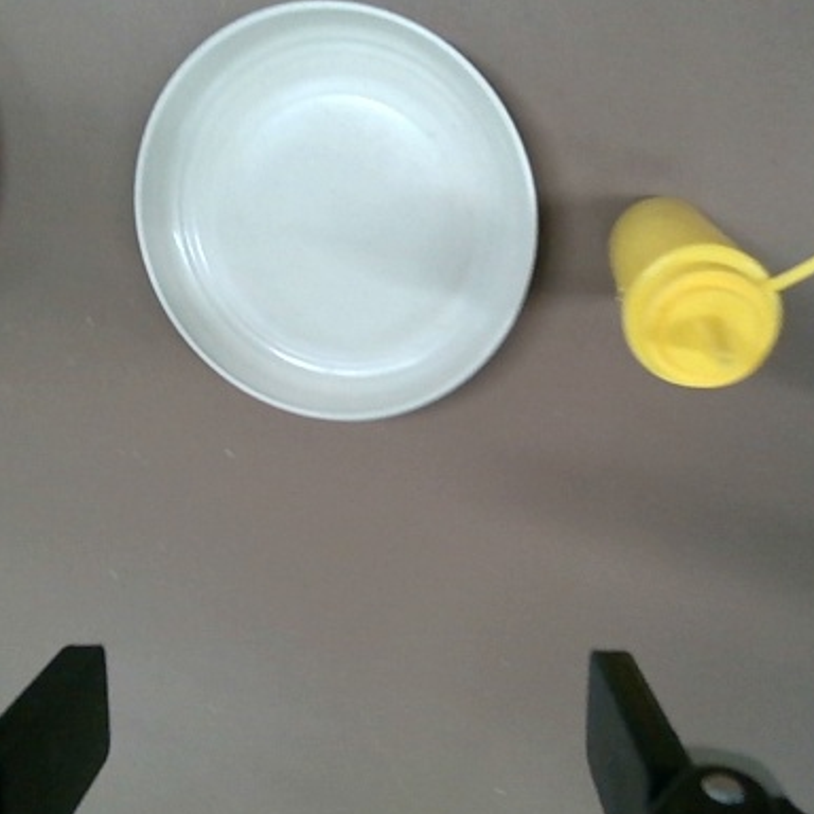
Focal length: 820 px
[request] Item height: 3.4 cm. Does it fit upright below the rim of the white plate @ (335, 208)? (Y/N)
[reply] N
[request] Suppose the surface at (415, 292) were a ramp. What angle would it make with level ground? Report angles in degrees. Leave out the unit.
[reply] 3
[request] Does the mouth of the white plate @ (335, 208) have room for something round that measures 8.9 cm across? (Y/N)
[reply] Y
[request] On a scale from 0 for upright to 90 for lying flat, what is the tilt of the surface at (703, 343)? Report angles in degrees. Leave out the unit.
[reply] 79
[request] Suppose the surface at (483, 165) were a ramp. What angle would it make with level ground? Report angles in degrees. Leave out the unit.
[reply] 27
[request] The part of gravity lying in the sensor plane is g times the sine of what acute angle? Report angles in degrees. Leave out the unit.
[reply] 24
